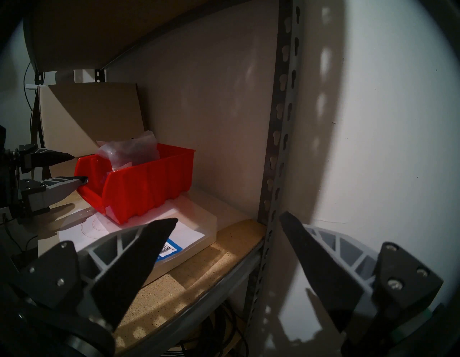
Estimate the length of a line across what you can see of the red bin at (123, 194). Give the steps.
True size ≈ 16.6 cm
Edge pixels: (79, 194), (192, 174)
Size in pixels = √((192 − 79)² + (194 − 174)²) = 115 px
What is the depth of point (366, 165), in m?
0.198
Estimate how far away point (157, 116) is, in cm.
46.6
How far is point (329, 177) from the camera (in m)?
0.232
